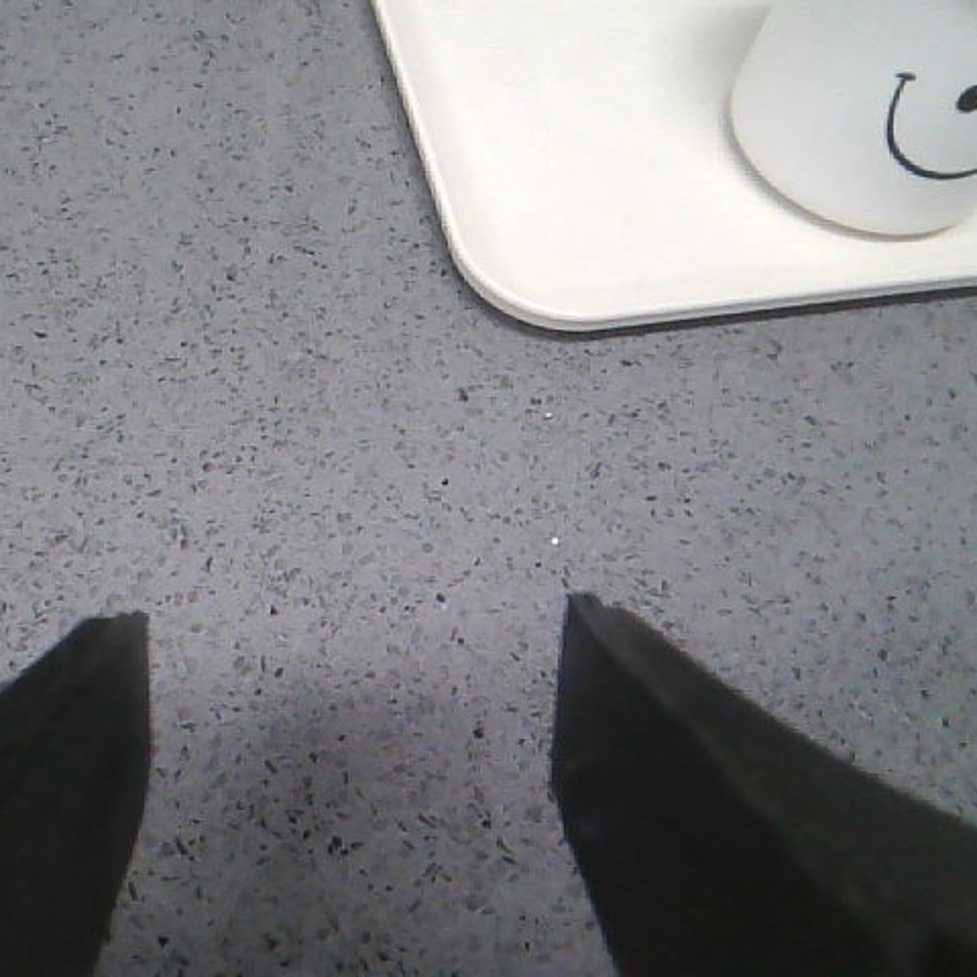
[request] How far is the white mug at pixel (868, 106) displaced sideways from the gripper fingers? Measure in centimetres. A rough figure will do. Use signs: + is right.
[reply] 15
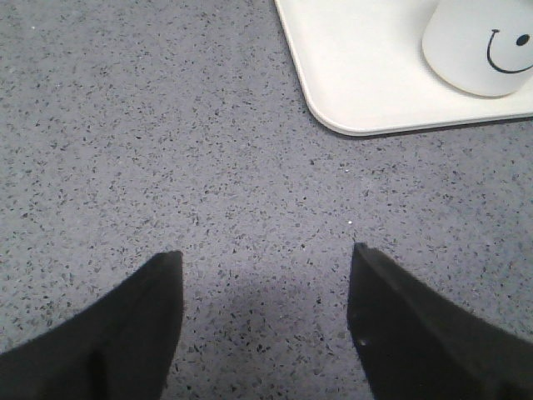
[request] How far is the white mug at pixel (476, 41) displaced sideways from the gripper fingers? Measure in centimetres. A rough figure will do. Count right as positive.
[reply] 15
